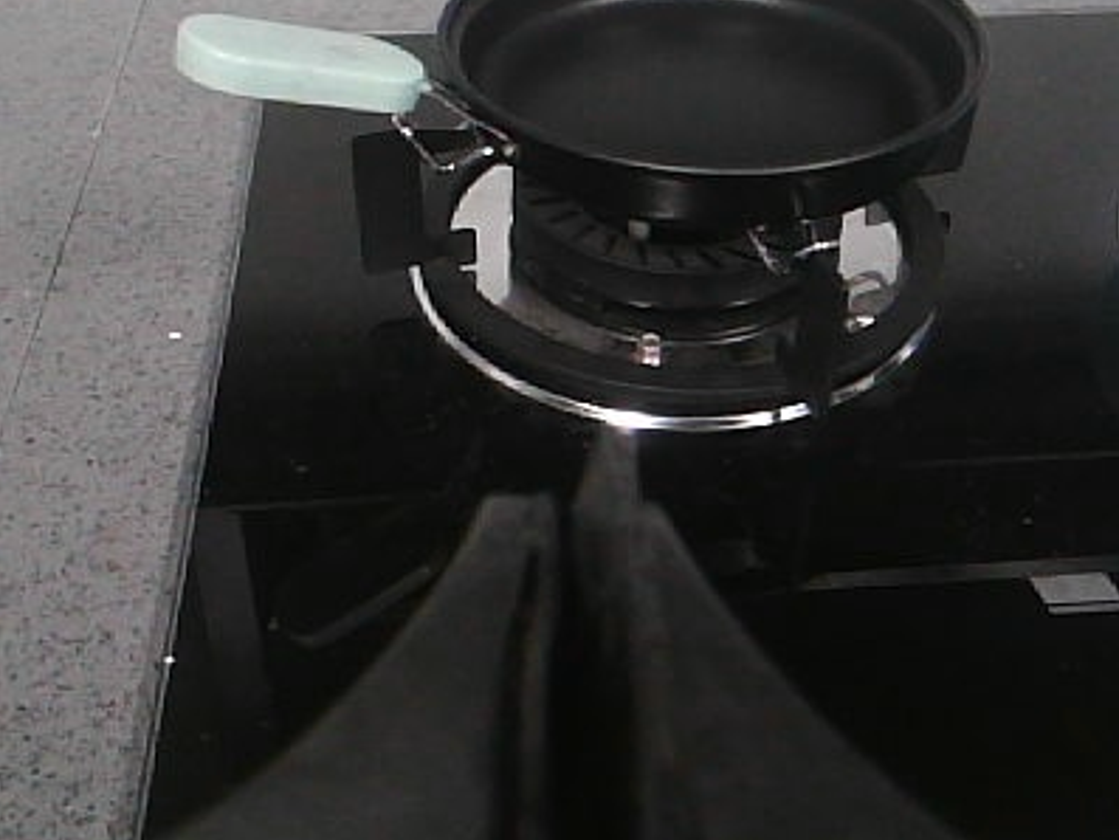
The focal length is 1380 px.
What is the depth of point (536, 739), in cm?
8.4
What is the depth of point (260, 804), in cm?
7.0
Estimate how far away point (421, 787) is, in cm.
7.2
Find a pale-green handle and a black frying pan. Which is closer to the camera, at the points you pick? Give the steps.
Pale-green handle: at (280, 63), depth ~ 34.4 cm
Black frying pan: at (717, 77), depth ~ 46.2 cm
Depths: 34.4 < 46.2
Closer: pale-green handle
